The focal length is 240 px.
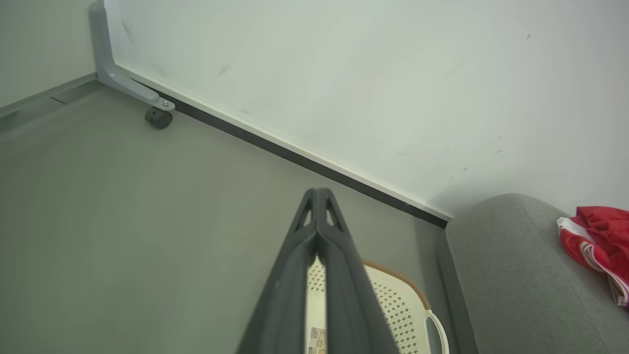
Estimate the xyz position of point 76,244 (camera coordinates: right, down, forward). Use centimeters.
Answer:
(-42.9, 10.1, 39.8)

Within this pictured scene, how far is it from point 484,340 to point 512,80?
59.7cm

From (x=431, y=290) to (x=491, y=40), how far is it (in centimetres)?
65.0

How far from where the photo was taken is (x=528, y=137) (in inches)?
24.48

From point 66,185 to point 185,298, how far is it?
338 millimetres

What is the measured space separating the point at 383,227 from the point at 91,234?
2.389ft

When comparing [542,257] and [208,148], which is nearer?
[542,257]

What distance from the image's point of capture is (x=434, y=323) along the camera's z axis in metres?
0.457

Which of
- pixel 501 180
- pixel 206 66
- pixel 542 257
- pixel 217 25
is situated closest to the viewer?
pixel 542 257

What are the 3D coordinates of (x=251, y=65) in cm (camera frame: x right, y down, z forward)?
(-16.4, -31.3, 59.4)

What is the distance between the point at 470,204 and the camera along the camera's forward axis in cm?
80.1

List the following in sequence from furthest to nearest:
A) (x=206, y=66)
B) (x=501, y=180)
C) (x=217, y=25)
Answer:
(x=501, y=180), (x=206, y=66), (x=217, y=25)

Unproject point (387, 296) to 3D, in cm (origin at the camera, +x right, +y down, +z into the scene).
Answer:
(15.8, 23.8, 51.7)

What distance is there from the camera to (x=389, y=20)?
0.498 meters

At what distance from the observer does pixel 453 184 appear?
0.756m

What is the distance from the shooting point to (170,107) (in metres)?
0.612

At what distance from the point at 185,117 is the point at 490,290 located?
921mm

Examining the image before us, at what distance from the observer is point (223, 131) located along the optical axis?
0.729m

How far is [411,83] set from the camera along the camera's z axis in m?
0.576

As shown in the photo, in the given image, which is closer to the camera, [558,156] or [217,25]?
[217,25]

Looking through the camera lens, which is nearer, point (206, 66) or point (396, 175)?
point (206, 66)

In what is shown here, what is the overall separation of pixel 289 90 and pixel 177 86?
32.5 cm

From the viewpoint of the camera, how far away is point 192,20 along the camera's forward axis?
0.538m
